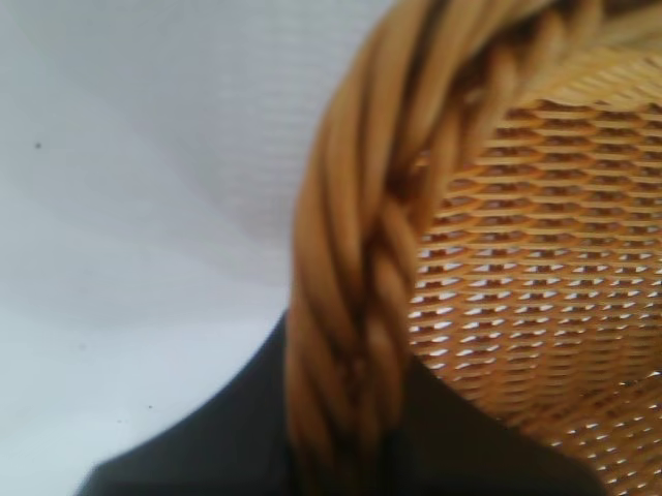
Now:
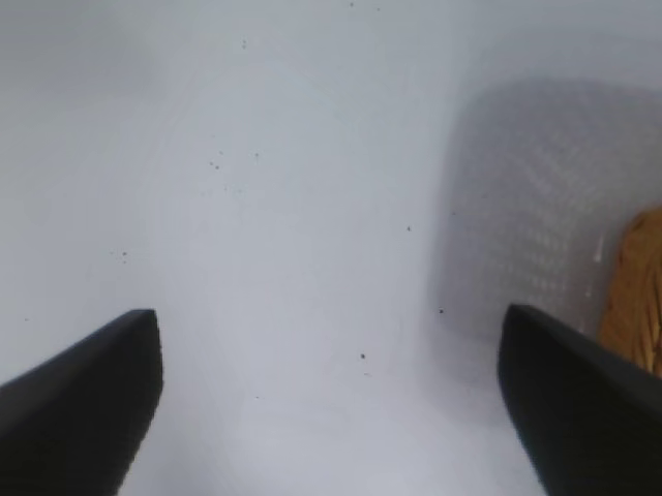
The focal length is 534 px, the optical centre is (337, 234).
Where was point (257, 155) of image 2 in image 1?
out of view
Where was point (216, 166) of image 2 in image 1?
out of view
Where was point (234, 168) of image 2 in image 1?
out of view
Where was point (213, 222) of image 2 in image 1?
out of view
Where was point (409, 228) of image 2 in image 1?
out of view
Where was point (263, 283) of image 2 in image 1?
out of view
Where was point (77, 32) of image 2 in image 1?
out of view
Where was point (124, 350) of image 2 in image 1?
on the gripper
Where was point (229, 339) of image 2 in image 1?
out of view
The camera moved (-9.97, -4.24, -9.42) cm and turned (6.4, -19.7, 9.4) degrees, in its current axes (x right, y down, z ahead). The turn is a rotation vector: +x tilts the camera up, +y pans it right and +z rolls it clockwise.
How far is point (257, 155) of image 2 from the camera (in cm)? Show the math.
Match in image 1: out of view, so can't triangulate
Depth by eye ≈ 28.5 cm
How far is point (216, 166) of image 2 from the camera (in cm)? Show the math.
Match in image 1: out of view, so can't triangulate
Depth by eye ≈ 28.6 cm
